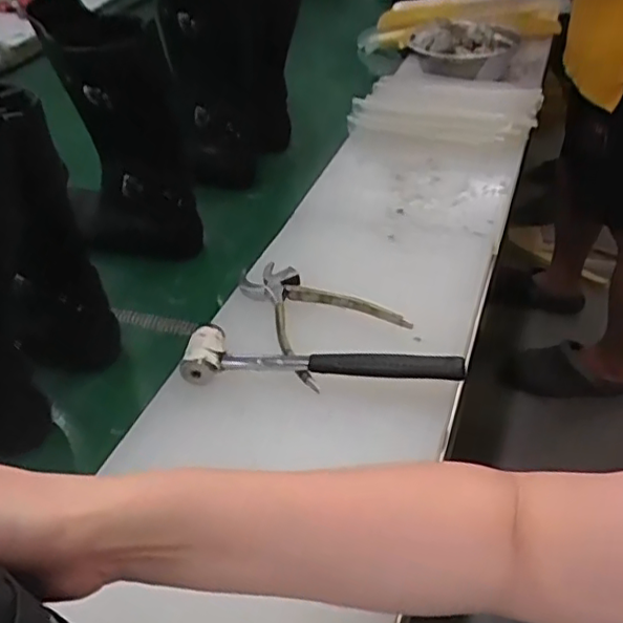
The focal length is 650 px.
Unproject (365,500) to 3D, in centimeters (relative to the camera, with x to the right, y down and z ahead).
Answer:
(2.7, 9.4, 32.4)

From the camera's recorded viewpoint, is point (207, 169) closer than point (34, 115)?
No

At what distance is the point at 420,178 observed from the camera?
2.676 feet

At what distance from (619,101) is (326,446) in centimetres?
78.4

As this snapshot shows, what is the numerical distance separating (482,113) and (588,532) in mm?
660

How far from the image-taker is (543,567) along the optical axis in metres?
0.322

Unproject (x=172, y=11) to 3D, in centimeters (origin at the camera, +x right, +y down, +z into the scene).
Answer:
(-17.6, -38.2, 82.8)

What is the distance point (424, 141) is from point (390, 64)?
60.0 centimetres

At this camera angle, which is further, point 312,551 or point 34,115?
point 34,115

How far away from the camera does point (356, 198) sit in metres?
0.807

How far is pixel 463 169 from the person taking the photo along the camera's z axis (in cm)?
80.5

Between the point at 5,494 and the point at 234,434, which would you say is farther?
the point at 234,434

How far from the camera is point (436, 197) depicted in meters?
0.780

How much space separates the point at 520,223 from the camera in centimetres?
182.5

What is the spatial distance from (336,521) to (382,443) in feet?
0.814

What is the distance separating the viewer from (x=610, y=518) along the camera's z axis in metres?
0.312

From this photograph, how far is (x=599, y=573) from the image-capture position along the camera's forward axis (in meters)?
0.312

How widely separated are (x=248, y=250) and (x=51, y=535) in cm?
77.8

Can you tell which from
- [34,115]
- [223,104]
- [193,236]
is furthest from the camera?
[223,104]

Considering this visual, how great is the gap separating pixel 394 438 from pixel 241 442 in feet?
0.437

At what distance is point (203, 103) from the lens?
90.3 cm

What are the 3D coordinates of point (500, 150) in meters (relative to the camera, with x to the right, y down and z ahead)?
(0.256, -0.218, 0.883)

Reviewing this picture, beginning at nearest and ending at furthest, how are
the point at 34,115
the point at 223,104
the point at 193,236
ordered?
the point at 34,115 → the point at 193,236 → the point at 223,104
